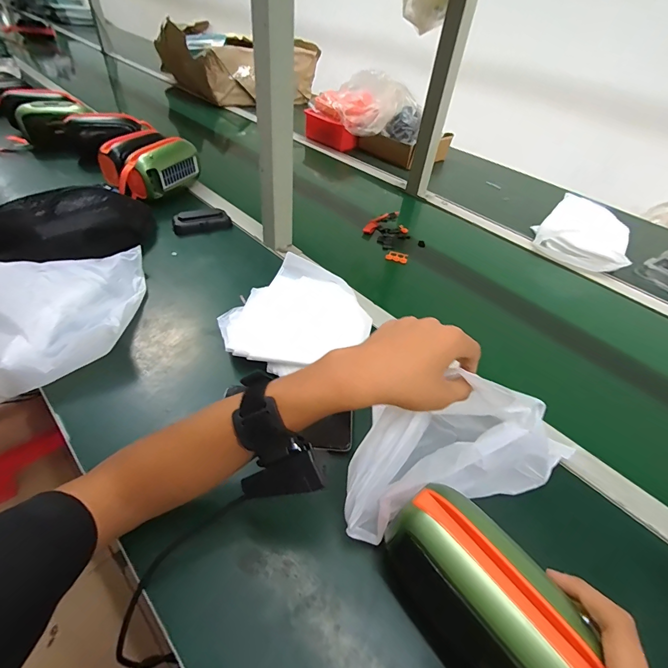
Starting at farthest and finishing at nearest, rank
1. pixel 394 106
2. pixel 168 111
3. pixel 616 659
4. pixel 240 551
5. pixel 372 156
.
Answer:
pixel 168 111
pixel 372 156
pixel 394 106
pixel 240 551
pixel 616 659

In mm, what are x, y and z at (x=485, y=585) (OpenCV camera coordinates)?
(110, 182, 261)

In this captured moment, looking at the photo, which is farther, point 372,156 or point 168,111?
point 168,111

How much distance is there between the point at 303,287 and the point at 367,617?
1.349ft

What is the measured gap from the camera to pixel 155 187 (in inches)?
29.61

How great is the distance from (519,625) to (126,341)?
52.0 centimetres

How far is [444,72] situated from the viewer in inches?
29.81

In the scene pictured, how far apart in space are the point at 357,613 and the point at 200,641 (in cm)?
12.9

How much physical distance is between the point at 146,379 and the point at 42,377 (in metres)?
0.110

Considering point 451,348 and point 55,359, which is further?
point 55,359

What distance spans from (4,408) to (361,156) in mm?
1502

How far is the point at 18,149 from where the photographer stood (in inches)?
37.19

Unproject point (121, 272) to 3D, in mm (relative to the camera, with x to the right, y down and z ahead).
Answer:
(-334, -96, 567)

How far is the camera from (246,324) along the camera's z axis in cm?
51.6

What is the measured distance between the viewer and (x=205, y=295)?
586mm

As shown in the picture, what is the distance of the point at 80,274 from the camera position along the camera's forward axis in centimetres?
55.0

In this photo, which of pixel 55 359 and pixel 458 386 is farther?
pixel 55 359

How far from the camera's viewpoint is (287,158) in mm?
587

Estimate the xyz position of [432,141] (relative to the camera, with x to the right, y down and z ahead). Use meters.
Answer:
(0.231, -0.453, 0.848)

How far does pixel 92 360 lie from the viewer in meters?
0.457

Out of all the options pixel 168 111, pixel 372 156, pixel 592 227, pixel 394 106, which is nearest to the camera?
pixel 592 227

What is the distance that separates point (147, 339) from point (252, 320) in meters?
0.147

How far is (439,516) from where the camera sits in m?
0.288
